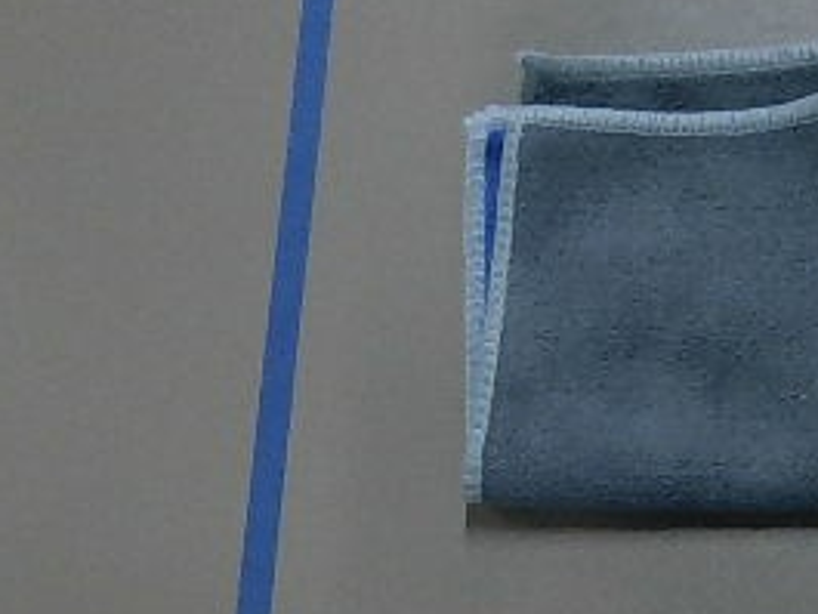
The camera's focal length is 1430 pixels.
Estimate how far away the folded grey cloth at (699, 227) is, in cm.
41.8
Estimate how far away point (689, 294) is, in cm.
39.0
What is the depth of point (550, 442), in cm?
38.2
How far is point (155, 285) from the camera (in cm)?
42.4
